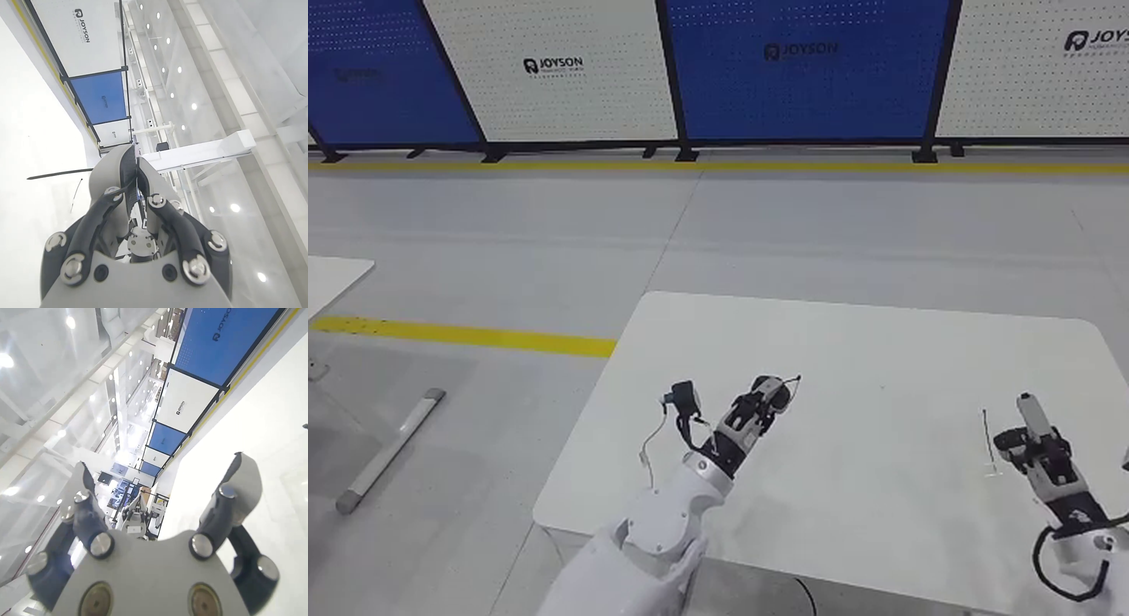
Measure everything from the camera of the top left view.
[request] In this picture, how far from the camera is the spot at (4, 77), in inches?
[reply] 9.6 in
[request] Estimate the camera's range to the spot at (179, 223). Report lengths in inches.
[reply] 3.0 in
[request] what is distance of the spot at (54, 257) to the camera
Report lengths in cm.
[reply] 6.1 cm
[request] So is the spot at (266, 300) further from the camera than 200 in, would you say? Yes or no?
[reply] no
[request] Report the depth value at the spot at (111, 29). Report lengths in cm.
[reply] 135.7 cm
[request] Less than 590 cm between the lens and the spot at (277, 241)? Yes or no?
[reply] yes
